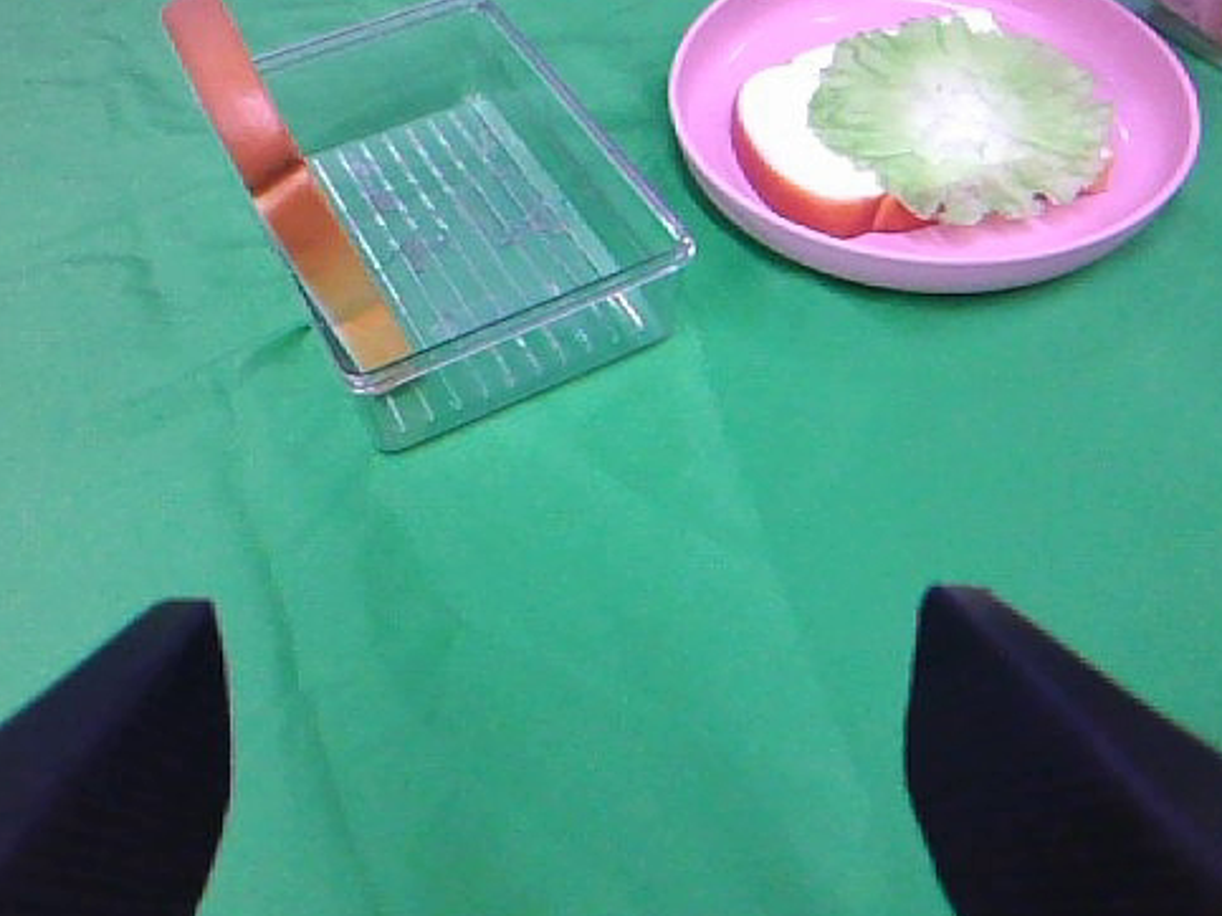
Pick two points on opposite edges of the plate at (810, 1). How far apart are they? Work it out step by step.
Physical span ~ 20.7 cm
Opposite edges: (671, 117), (1197, 117)
Span in the image = 1197 - 671 = 526 px
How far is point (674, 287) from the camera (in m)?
0.453
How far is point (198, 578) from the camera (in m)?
0.415
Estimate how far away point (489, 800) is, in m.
0.361
